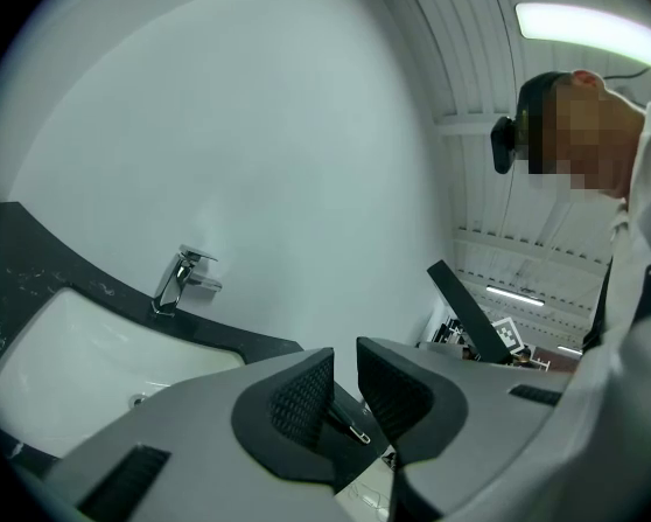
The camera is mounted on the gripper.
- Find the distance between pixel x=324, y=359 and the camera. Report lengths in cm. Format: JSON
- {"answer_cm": 9.2}
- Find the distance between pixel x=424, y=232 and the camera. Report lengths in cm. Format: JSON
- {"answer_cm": 138.8}
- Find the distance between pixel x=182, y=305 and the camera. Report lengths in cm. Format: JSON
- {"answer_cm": 41.2}
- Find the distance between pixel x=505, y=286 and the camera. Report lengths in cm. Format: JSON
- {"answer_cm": 252.8}
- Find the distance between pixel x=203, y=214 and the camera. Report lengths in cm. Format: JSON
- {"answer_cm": 40.4}
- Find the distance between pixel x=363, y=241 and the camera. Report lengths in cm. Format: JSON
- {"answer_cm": 85.0}
